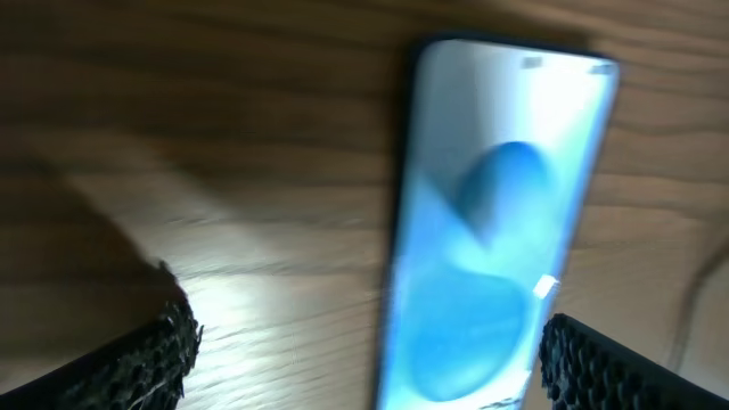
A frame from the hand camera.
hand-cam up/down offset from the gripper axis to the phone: Up by 5.3 cm
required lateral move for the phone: Right
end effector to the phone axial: 3.9 cm
